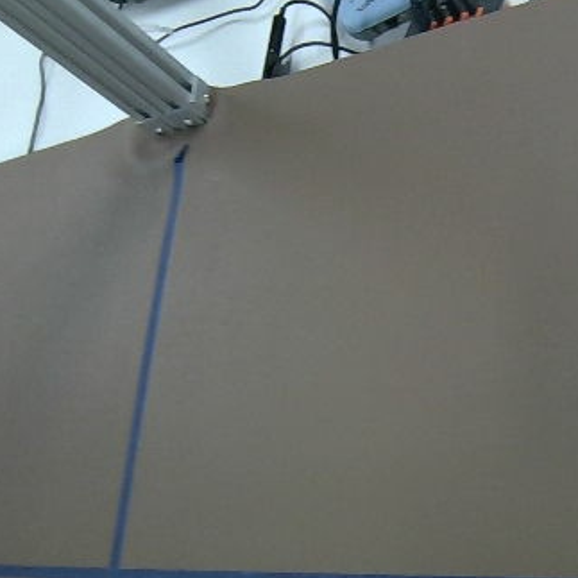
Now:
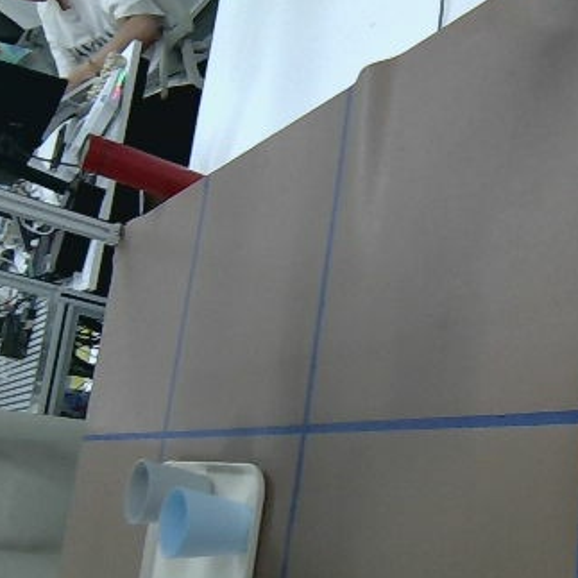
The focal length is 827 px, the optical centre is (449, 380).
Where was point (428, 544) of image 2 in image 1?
out of view
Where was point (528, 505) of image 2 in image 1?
out of view
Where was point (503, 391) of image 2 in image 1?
[32, 540]
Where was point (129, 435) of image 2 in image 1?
out of view
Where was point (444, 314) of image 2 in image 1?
out of view
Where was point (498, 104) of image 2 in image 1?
[62, 248]
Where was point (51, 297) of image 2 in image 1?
out of view
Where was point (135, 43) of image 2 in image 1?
out of view
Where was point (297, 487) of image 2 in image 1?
out of view
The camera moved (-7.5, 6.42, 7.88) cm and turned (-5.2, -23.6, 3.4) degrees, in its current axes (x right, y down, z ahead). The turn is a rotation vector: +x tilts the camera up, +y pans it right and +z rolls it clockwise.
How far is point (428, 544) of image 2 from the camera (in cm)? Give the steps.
Match in image 1: out of view, so can't triangulate
Depth ≈ 68.0 cm
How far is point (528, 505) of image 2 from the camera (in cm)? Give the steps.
Match in image 1: out of view, so can't triangulate
Depth ≈ 60.0 cm
